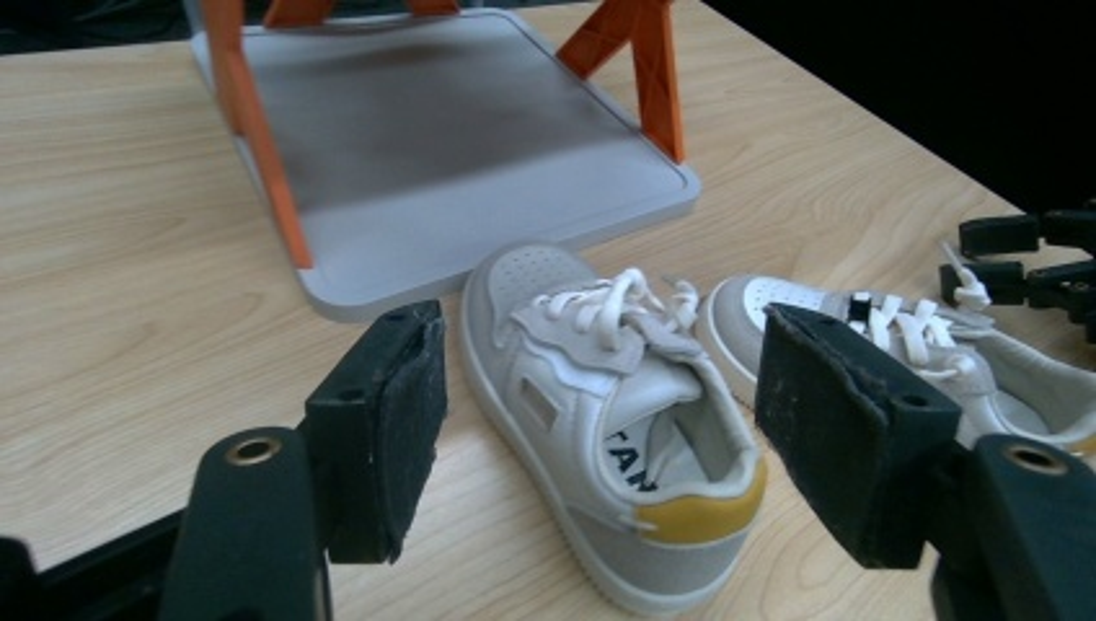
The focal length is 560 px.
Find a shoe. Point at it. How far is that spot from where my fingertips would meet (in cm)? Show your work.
Where the fingertips would meet: pixel (596, 348), depth ≈ 11.4 cm
Shoe: pixel (598, 389), depth ≈ 18.0 cm
Ahead = object depth − fingertip depth = 18.0 − 11.4 = 6.6 cm
Right of the fingertips ≈ 0.6 cm
Down from the fingertips ≈ 1.8 cm
Straight-line distance = √(ahead² + right² + down²) = √(6.6² + 0.6² + 1.8²) = 6.9 cm
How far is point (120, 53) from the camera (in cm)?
35.3
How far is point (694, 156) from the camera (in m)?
0.39
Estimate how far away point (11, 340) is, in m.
0.22
